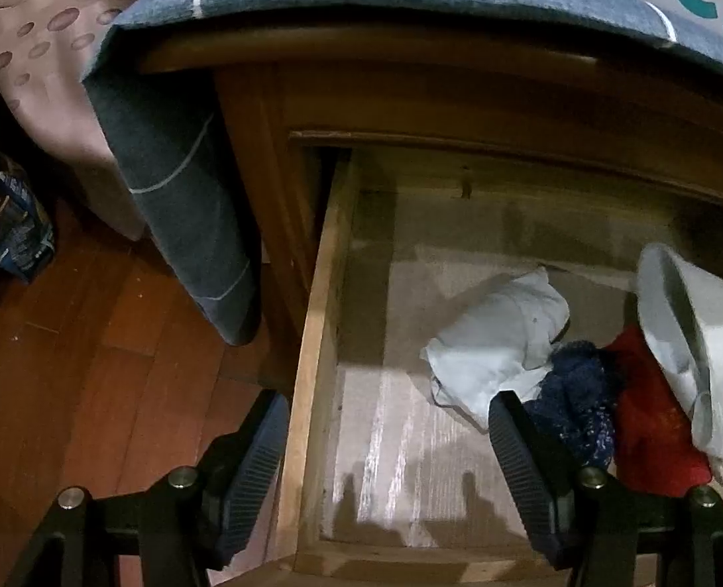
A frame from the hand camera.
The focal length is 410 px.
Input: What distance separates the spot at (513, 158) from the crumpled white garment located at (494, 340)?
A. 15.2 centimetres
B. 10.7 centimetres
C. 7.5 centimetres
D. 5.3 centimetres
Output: B
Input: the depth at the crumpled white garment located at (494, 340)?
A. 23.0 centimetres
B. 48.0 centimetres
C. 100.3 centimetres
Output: A
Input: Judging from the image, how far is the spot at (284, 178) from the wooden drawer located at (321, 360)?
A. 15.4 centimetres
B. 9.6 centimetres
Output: B
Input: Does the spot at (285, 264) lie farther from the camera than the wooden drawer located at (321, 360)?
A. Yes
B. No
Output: A
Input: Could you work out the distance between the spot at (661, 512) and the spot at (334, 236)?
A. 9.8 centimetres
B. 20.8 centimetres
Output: B
